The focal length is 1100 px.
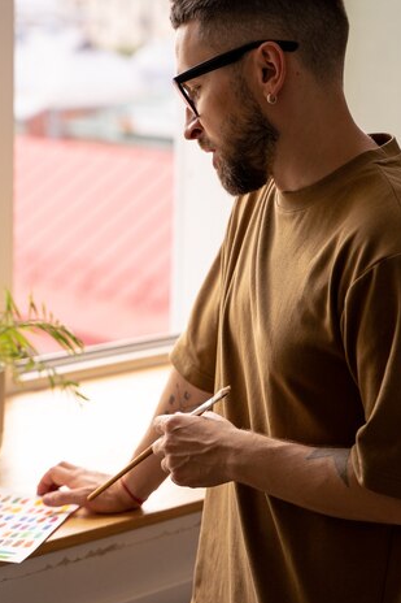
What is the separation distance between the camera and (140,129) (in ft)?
24.3

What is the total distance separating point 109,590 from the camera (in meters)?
1.83

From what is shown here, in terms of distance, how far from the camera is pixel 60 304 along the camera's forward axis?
7594 millimetres

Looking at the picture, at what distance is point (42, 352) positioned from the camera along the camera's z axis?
8.11 feet

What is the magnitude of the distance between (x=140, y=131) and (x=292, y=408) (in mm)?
6136

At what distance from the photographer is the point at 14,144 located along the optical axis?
2275 millimetres

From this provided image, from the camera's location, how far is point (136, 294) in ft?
26.9

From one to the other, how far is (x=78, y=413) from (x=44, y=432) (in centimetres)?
13

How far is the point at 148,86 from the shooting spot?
5.31 meters

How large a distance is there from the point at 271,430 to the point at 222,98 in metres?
0.43

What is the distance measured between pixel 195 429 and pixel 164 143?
236 inches

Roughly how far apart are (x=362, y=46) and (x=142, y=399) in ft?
3.07

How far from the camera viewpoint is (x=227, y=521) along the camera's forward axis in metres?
1.58

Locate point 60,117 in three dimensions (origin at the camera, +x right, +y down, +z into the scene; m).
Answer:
(-1.03, -1.35, 8.07)

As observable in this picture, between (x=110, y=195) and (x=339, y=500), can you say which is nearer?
(x=339, y=500)

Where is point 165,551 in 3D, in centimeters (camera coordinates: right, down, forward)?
(-6, 43, 190)

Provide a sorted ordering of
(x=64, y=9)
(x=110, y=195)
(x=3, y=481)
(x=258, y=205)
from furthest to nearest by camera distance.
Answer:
1. (x=110, y=195)
2. (x=64, y=9)
3. (x=3, y=481)
4. (x=258, y=205)

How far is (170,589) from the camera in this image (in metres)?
1.92

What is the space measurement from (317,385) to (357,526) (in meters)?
0.18

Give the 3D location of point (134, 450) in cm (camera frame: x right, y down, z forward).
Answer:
(-11, 26, 191)

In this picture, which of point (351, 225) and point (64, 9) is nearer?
point (351, 225)

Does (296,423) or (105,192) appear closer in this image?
(296,423)

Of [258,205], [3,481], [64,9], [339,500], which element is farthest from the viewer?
[64,9]
